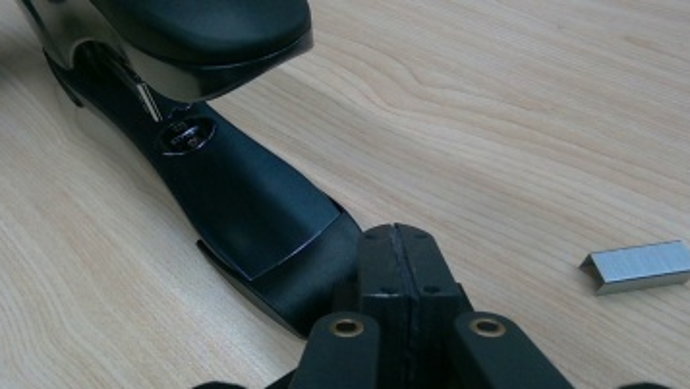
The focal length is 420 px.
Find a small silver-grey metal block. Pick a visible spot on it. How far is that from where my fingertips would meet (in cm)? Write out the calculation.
Where the fingertips would meet: pixel (390, 256), depth: about 11.2 cm
Small silver-grey metal block: pixel (642, 266), depth: about 14.6 cm
Ahead = object depth - fingertip depth = 14.6 - 11.2 = 3.4 cm
Right of the fingertips: about 9.1 cm
Down from the fingertips: about 0.6 cm
Straight-line distance = sqrt(ahead^2 + right^2 + down^2) = sqrt(3.4^2 + 9.1^2 + 0.6^2) = 9.7 cm
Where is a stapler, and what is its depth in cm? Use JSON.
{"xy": [147, 57], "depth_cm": 8.6}
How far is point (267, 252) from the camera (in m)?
0.151
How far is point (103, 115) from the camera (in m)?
0.205
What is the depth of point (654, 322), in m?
0.144
